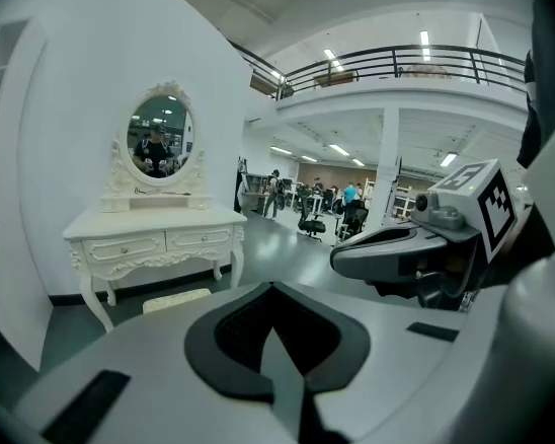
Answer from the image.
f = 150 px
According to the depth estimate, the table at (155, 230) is 0.62 meters from the camera.
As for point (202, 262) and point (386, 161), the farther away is point (386, 161).
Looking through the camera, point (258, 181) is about 3.92 meters away.
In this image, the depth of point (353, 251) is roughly 0.13 meters.
